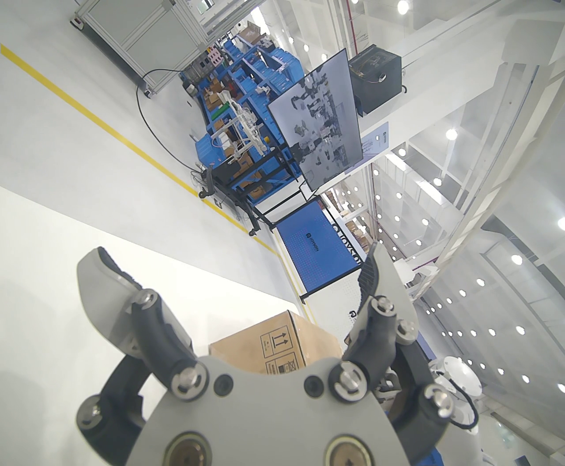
> What's the 3D distance the surface at (294, 149) to the box at (274, 339), in cm? Just the number.
229
> Could you work out the distance between the surface at (339, 333) and the surface at (159, 128), in cm? Just the number.
339
> distance camera the box at (274, 339)
Give it in cm. Just the number.
31
> Which is further off, the surface at (272, 226) or the surface at (112, 216)?
surface at (272, 226)
